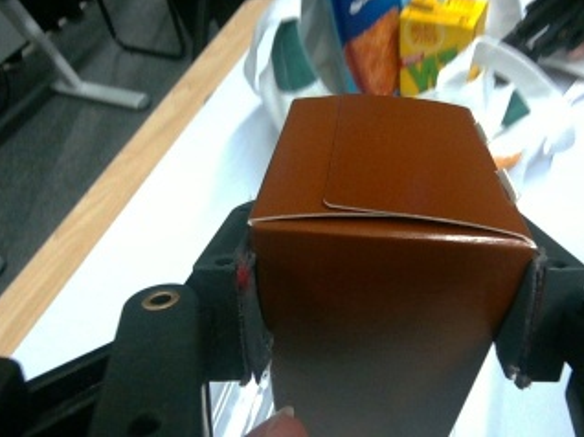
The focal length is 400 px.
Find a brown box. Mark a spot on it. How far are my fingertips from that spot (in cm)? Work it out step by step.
Where the fingertips would meet: pixel (370, 240), depth ~ 11.2 cm
Brown box: pixel (395, 248), depth ~ 7.6 cm
Ahead = object depth - fingertip depth = 7.6 - 11.2 = -3.6 cm
Right of the fingertips ~ 0.1 cm
Down from the fingertips ~ -0.1 cm
Distance = sqrt(ahead**2 + right**2 + down**2) = sqrt((-3.6)**2 + 0.1**2 + (-0.1)**2) = 3.6 cm
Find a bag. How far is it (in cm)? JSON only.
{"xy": [294, 63], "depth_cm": 28.1}
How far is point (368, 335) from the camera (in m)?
0.089
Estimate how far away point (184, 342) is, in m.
0.061
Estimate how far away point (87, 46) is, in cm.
184.2
